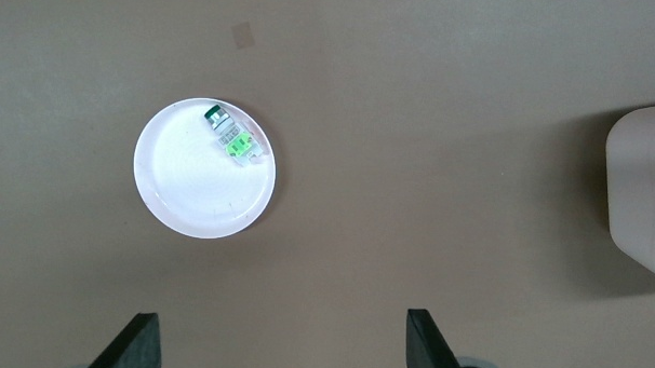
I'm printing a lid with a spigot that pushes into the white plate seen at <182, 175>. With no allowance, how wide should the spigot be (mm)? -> 175 millimetres
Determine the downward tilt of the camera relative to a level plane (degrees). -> 77°
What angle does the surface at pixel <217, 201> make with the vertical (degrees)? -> 89°
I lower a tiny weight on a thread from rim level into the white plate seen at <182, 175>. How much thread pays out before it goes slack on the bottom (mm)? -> 15 millimetres
